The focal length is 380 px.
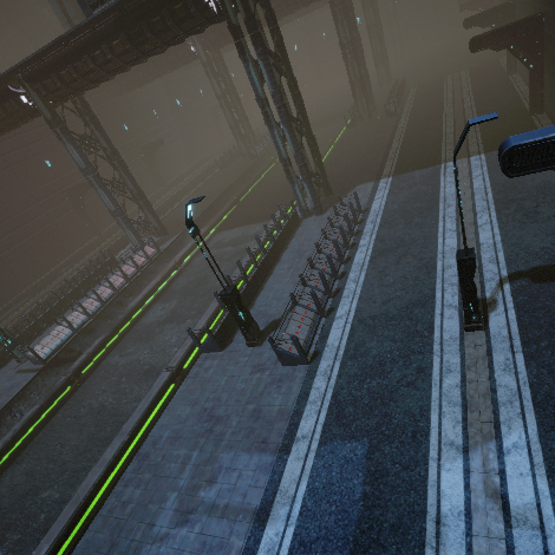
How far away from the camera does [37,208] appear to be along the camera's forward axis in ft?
119

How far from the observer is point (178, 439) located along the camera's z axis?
1160 cm

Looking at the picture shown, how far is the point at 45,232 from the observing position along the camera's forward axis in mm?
36445

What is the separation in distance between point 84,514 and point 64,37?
20.9 m

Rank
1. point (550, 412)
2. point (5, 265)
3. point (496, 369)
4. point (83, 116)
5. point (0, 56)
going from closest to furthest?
point (550, 412) < point (496, 369) < point (83, 116) < point (5, 265) < point (0, 56)

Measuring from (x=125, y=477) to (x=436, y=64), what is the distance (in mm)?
54957

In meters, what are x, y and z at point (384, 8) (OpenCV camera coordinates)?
(17.45, -42.58, 63.79)

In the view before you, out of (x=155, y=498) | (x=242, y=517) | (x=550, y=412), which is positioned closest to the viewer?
(x=550, y=412)

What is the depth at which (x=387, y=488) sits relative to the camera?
772 cm

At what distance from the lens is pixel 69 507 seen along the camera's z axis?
1159 cm

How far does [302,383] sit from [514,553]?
6.70m

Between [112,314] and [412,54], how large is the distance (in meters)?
63.7

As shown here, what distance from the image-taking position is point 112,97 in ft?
150

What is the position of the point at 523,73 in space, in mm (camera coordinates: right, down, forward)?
(19162, -15642, 29410)

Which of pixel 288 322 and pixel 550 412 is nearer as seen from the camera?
pixel 550 412

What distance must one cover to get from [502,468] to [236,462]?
6.53 meters

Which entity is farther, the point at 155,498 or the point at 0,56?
the point at 0,56

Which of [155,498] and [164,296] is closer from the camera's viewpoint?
[155,498]

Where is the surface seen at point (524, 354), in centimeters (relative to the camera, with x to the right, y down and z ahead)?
(640, 200, 909)

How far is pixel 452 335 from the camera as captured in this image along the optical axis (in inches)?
418

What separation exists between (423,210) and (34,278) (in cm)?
3304

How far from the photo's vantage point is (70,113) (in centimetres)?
4086

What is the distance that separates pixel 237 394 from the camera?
481 inches
